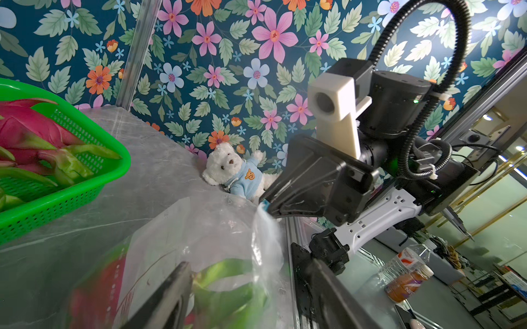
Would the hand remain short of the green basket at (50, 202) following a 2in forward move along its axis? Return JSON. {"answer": true}
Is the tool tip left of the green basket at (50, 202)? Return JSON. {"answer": false}
